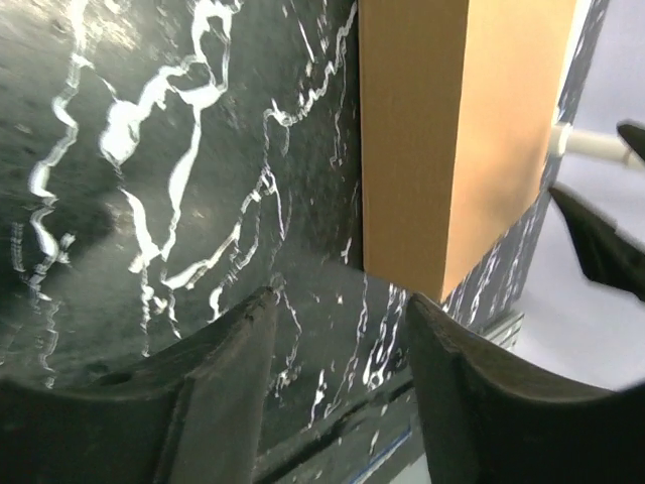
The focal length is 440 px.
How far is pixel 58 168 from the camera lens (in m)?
0.139

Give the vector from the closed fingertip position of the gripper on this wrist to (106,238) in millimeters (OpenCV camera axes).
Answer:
(-82, -20, 8)

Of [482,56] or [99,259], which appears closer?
[99,259]

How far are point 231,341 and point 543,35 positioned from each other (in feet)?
0.907

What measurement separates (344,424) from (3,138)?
12.43 inches

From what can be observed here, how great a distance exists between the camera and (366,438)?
1.335 ft

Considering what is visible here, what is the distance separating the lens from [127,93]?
0.148 metres

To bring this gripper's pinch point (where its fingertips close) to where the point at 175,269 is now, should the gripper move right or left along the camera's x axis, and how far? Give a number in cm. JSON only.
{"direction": "left", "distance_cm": 6.6}

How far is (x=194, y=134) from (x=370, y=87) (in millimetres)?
107

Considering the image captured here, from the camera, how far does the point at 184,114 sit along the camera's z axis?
167mm

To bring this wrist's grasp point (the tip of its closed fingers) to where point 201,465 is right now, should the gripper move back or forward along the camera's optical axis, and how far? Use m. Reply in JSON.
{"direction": "back", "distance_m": 0.092}

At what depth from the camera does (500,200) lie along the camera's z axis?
0.293 meters

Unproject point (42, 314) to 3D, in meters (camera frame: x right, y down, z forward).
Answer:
(-0.093, 0.024, 0.148)

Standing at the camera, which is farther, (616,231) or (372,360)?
(372,360)

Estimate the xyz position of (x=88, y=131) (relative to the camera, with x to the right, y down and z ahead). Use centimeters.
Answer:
(-7.5, -3.5, 14.2)

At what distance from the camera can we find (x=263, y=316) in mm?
115

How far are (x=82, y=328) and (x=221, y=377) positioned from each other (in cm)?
10.9

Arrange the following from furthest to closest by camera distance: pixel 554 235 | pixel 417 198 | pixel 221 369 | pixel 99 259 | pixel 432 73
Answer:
pixel 554 235
pixel 417 198
pixel 432 73
pixel 99 259
pixel 221 369

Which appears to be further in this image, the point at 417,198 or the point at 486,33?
the point at 417,198

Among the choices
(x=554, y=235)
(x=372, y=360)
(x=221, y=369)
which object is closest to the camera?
(x=221, y=369)

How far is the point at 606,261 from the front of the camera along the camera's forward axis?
293mm

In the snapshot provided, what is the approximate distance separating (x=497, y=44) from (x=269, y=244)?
0.153 metres

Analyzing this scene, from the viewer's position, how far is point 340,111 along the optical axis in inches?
9.27

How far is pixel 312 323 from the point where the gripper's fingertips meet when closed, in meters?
0.131

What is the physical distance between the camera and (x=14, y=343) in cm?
14.4

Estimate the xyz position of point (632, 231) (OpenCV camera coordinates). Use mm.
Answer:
(511, -18, 685)

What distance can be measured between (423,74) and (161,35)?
121 mm
